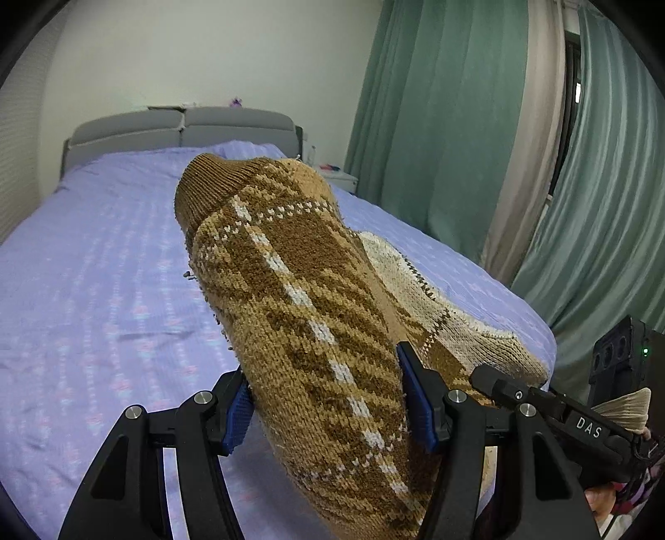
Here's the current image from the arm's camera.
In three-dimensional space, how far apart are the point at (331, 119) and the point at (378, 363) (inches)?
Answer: 95.0in
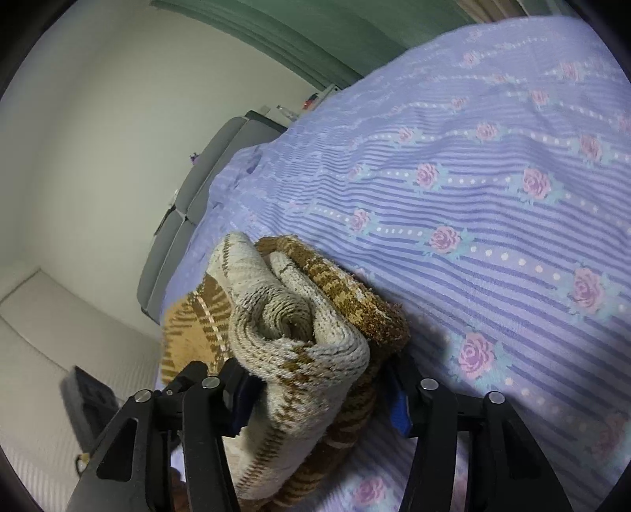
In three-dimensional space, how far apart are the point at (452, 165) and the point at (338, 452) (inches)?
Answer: 7.5in
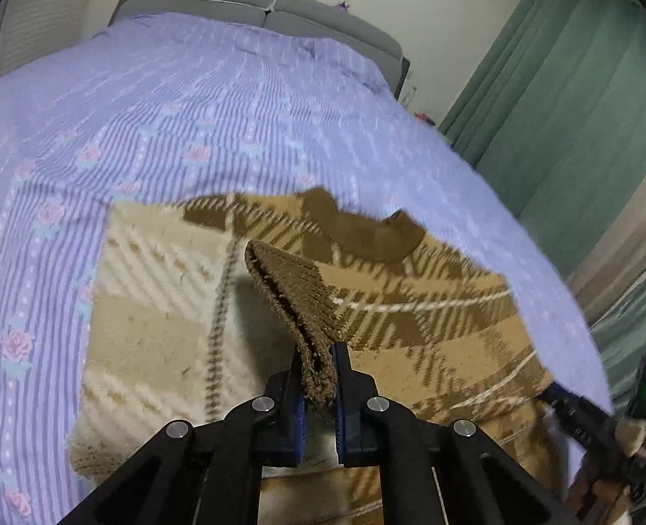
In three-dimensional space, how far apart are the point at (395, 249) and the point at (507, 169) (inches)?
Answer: 63.4in
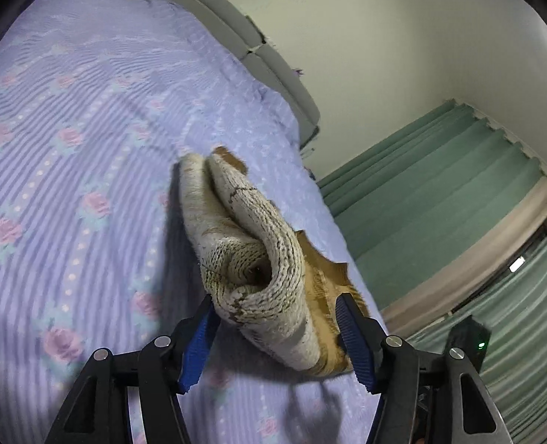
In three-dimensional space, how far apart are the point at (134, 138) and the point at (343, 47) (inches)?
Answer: 86.7in
